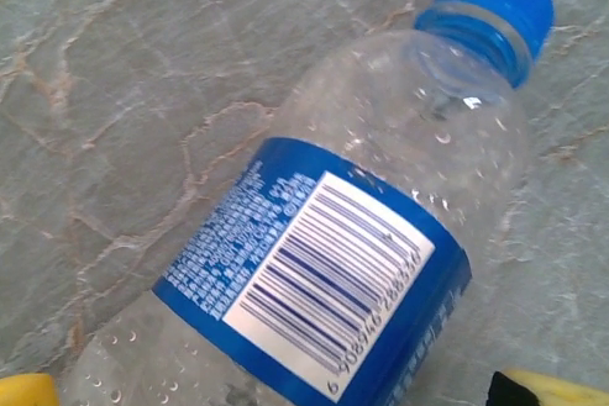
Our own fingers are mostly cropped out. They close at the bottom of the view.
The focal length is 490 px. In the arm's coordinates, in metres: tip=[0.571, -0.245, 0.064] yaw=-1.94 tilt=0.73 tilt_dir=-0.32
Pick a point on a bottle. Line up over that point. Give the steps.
Bottle: at (304, 306)
Going straight down, the gripper lands at: (267, 398)
Offset right in the picture ≈ 0.008 m
Offset up in the picture ≈ 0.016 m
Picture right, in the arm's axes = (cos(yaw), sin(yaw)) = (cos(-1.94), sin(-1.94)) = (-0.361, -0.933)
Picture up, in the arm's axes = (-sin(yaw), cos(yaw)) = (0.933, -0.361)
Move = offset right · picture right + offset up · picture up = 0.008 · (-0.361, -0.933) + 0.016 · (0.933, -0.361) = (0.012, -0.013) m
Goal = tip + move = (0.571, -0.245) + (0.012, -0.013) = (0.583, -0.258) m
Length of the move = √(0.012² + (-0.013)²) = 0.018 m
Lined up before moving (within 0.02 m)? 0.018 < 0.02, so yes
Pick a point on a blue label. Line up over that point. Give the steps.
Blue label: at (320, 278)
Going straight down, the gripper lands at: (267, 398)
Offset right in the picture ≈ 0.010 m
Offset up in the picture ≈ 0.020 m
Picture right, in the arm's axes = (cos(yaw), sin(yaw)) = (cos(-1.94), sin(-1.94)) = (-0.361, -0.933)
Picture up, in the arm's axes = (-sin(yaw), cos(yaw)) = (0.933, -0.361)
Move = offset right · picture right + offset up · picture up = 0.010 · (-0.361, -0.933) + 0.020 · (0.933, -0.361) = (0.015, -0.017) m
Goal = tip + move = (0.571, -0.245) + (0.015, -0.017) = (0.586, -0.262) m
Length of the move = √(0.015² + (-0.017)²) = 0.023 m
Lined up before moving (within 0.02 m)? 0.023 ≥ 0.02, so no
